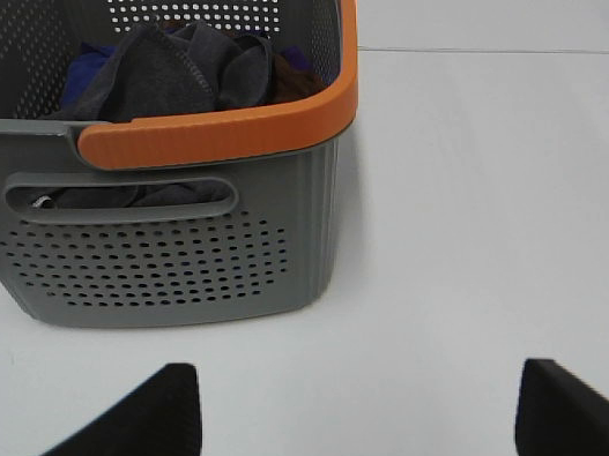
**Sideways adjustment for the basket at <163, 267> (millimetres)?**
120 millimetres to the left

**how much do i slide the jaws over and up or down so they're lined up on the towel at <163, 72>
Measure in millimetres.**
138 millimetres to the left, then 46 millimetres up

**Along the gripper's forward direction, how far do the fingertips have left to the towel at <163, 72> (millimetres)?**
about 344 millimetres

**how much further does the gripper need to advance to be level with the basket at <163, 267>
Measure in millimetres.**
about 238 millimetres

